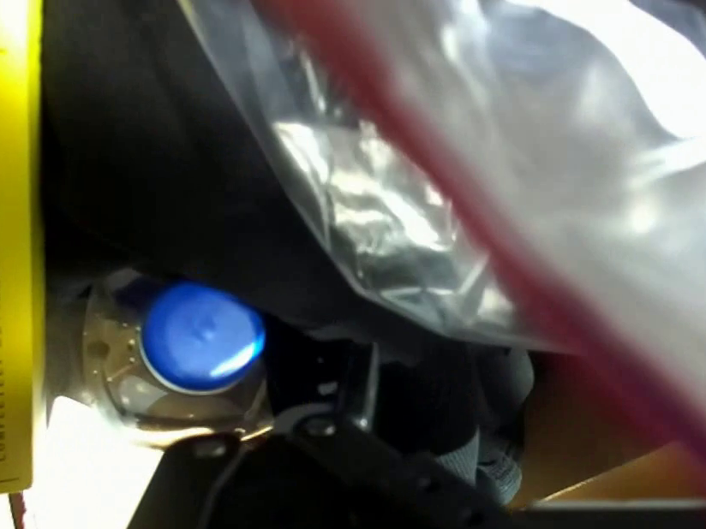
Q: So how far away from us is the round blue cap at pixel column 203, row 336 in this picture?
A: 0.166 m
